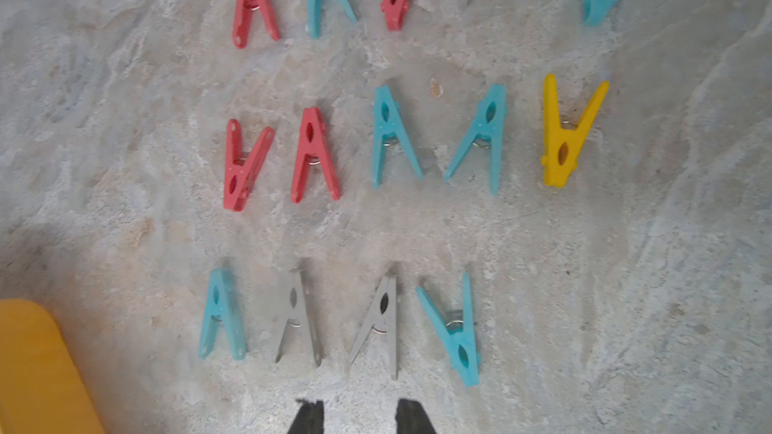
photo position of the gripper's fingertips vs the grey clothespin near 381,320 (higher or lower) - Lower.
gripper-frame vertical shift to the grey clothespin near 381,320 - Down: 6 centimetres.
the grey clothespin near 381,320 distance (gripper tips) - 12 centimetres.
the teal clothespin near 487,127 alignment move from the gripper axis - Right: 7 centimetres and up: 3 centimetres.
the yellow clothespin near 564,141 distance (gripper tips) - 16 centimetres.
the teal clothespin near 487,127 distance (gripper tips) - 15 centimetres.
